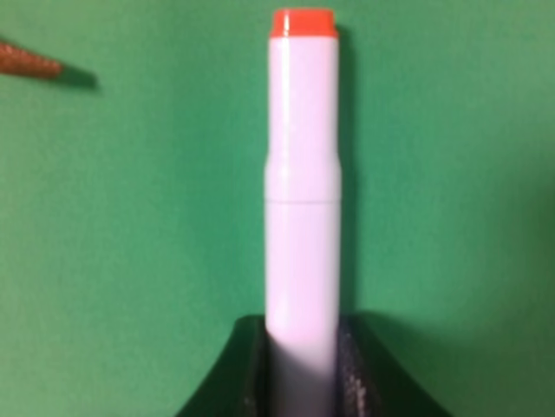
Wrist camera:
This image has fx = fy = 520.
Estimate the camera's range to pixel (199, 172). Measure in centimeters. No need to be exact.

12 cm.

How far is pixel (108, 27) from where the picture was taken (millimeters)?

112 mm.

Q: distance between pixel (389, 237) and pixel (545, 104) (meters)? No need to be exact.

0.05 m.

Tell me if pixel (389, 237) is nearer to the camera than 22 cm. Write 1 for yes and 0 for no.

1

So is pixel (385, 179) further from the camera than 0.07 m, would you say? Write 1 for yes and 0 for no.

1

